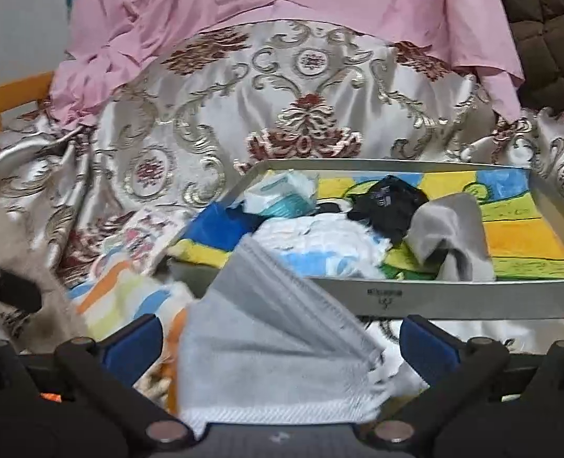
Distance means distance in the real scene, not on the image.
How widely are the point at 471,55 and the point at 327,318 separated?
0.606 metres

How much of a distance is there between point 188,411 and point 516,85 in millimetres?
719

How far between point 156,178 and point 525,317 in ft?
1.408

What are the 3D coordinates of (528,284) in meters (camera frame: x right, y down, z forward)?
(0.167, 0.038, 0.222)

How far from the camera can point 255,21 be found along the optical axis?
2.182 feet

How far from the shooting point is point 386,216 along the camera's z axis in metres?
0.358

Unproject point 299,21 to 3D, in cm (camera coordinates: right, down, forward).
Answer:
(3.2, -37.8, 63.6)

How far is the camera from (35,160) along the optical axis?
0.440 metres

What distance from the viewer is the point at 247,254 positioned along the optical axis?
0.603 ft

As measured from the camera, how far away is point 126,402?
0.063m

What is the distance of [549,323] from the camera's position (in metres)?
0.227

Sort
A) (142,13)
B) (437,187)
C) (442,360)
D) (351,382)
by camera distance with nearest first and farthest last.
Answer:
1. (442,360)
2. (351,382)
3. (437,187)
4. (142,13)

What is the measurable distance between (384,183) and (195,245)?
203 mm

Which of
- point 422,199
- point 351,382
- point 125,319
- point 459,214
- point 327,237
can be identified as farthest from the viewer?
point 422,199

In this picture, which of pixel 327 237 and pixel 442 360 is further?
pixel 327 237

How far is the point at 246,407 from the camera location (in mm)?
145

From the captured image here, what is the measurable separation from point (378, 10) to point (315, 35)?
1.119 feet

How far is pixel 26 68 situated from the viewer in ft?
3.511

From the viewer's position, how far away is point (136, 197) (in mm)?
459

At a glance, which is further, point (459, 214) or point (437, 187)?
point (437, 187)

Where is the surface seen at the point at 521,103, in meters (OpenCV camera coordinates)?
(0.442, -0.230, 0.589)

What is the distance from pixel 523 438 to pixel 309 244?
0.265 metres

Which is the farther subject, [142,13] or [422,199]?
[142,13]
